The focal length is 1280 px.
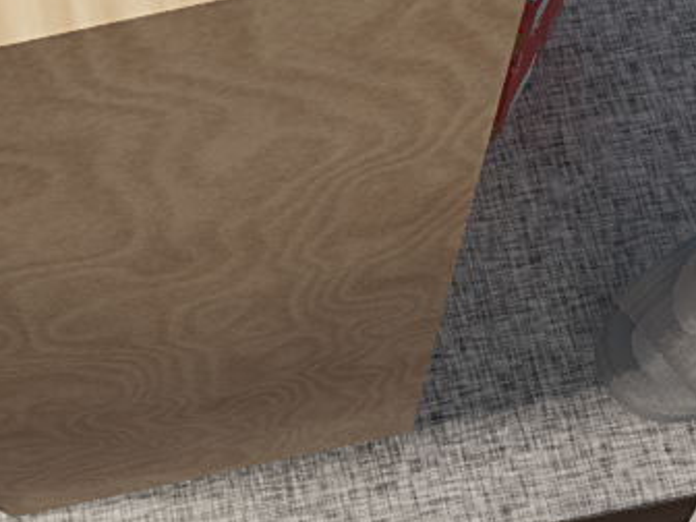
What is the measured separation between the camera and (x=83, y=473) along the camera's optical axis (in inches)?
31.02

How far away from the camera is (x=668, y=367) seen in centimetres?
84.5

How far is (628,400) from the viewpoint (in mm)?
885

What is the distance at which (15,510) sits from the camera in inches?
33.69

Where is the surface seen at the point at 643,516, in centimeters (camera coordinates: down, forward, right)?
(29.2, 151.3, 33.7)

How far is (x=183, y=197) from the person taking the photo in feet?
1.335

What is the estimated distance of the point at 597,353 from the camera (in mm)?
903

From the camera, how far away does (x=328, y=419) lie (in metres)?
0.796

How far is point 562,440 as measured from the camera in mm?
901

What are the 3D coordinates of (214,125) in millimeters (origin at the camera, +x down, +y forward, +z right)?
(-39, 362, -38)

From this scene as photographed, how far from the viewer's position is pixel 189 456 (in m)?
0.812

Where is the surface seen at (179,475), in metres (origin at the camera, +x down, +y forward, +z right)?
(0.145, 0.865, -0.114)
